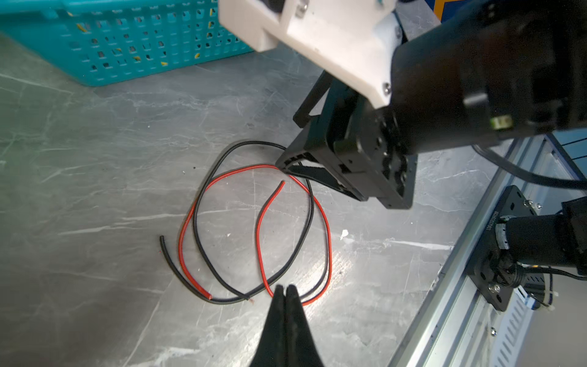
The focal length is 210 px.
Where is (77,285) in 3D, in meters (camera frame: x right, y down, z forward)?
(-0.154, 0.073, 0.151)

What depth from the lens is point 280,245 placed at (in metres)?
0.205

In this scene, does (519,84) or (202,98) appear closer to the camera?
(519,84)

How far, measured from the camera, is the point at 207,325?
0.558 feet

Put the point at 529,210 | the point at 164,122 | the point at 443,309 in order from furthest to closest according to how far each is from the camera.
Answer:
the point at 529,210, the point at 443,309, the point at 164,122

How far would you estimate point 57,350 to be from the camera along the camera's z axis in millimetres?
140

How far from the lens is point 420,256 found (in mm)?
258

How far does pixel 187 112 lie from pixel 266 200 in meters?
0.115

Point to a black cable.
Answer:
(196,226)

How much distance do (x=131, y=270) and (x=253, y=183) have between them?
0.395 feet

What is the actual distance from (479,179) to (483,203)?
0.122ft

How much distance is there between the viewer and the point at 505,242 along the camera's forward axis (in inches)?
11.58

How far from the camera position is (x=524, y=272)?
11.49 inches

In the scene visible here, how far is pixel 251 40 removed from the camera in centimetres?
8.7

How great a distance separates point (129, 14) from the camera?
5.11 inches

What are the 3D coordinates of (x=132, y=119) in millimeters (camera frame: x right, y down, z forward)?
(-143, -53, 190)

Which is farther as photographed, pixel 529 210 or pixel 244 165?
pixel 529 210

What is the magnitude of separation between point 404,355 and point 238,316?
188mm
